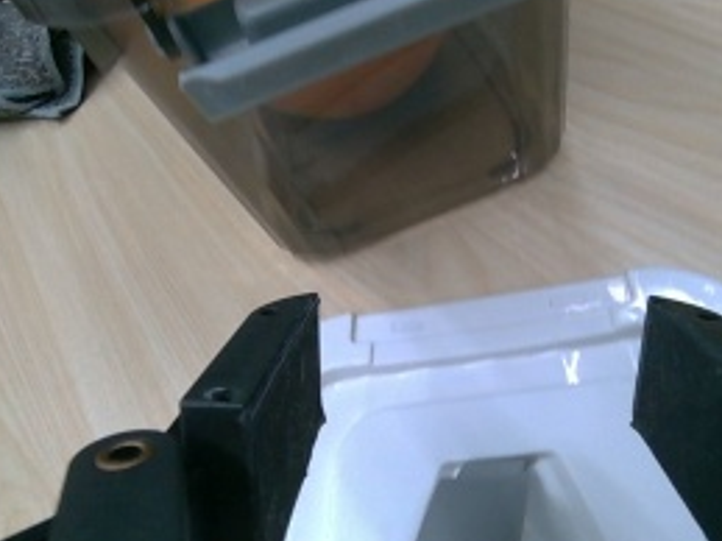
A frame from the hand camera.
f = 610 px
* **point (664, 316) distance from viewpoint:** 87mm
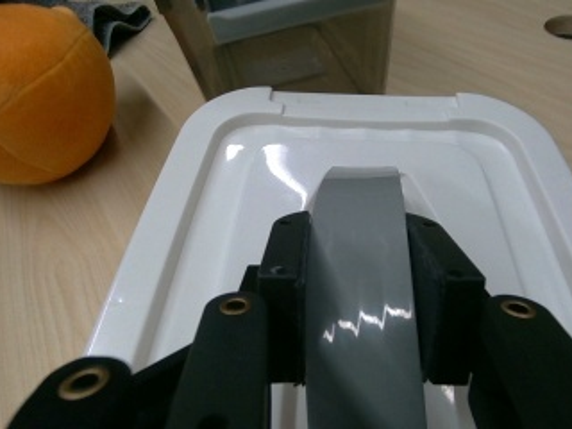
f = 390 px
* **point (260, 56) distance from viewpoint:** 231mm
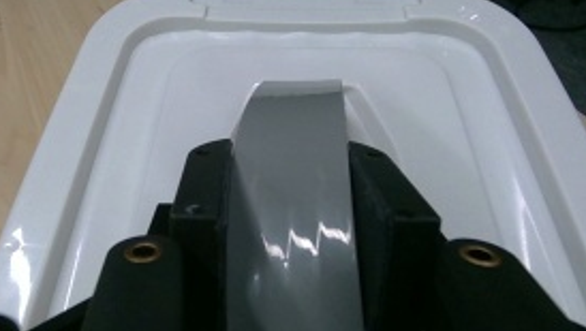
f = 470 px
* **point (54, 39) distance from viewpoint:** 348mm
